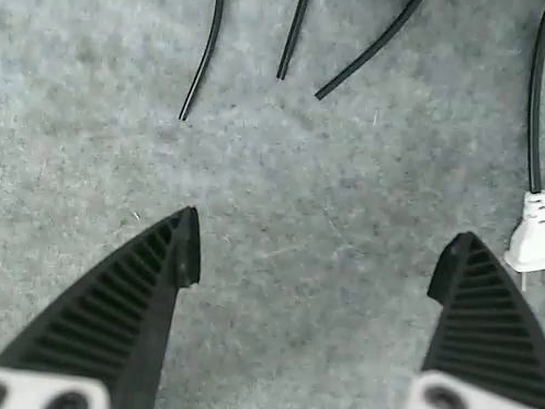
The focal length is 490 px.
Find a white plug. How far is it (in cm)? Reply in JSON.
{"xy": [540, 246], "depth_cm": 23.5}
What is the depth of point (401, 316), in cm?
25.9
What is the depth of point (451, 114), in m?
0.224
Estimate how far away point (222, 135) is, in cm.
22.5
